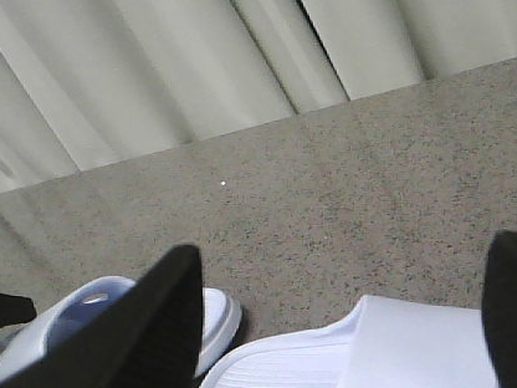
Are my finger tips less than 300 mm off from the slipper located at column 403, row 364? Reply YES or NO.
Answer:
YES.
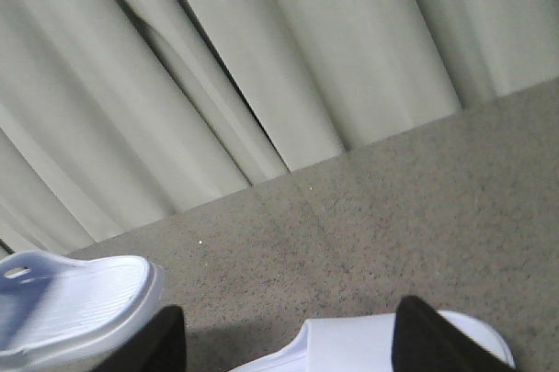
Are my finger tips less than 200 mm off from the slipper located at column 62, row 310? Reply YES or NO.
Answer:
NO.
